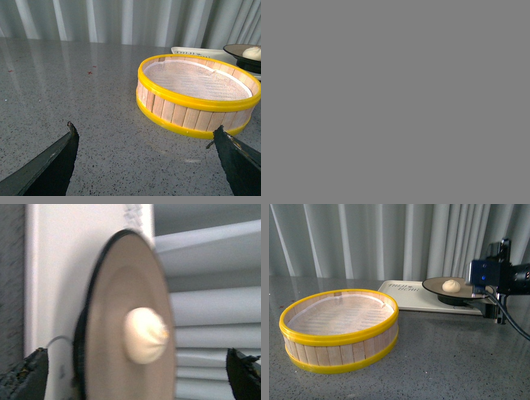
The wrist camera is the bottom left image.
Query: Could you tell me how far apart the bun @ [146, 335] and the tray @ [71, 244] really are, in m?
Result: 0.111 m or so.
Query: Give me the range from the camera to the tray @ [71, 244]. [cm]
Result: 21.7 cm.
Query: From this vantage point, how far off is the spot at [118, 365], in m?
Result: I'd estimate 0.232 m.
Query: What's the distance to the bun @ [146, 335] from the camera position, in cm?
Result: 23.5 cm from the camera.
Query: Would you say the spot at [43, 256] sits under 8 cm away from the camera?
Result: No
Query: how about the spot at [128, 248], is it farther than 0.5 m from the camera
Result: No
